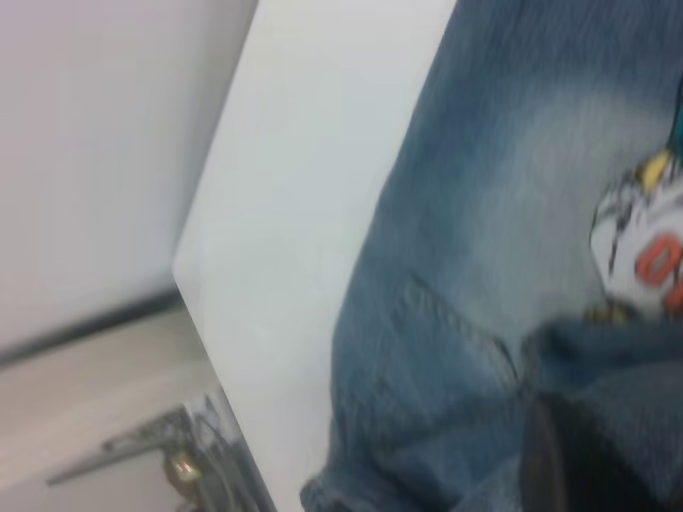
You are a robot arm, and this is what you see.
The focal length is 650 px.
A string stretched from the spot at (x=296, y=132) to the spot at (x=172, y=189) would measure 27.7 cm.
Along the camera's viewing axis, the spot at (x=216, y=450) is 189.9 cm out.
The picture puts the spot at (x=284, y=76) at a depth of 41.2 cm.
In this image, the depth of the spot at (x=296, y=132) is roughly 42.5 cm.
The camera sees the spot at (x=104, y=218) at a depth of 65.6 cm.
The real-world distance between the spot at (x=104, y=218) and the spot at (x=250, y=431) is approximately 36.5 cm.
